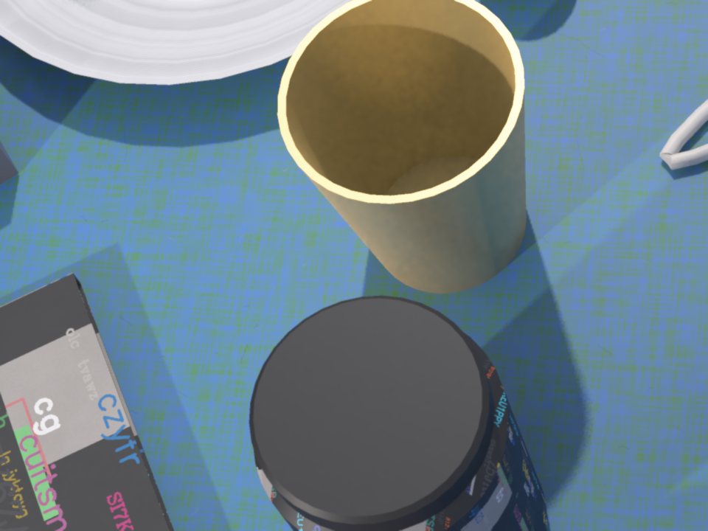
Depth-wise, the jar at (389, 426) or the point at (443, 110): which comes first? The jar at (389, 426).
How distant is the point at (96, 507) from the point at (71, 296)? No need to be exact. 95 mm.
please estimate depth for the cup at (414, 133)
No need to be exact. 809 mm.
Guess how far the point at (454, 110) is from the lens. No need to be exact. 797 mm.
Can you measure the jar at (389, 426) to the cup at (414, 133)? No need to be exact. 199 mm.
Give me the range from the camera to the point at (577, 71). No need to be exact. 833 mm.
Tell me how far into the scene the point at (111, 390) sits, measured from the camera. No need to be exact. 802 mm.
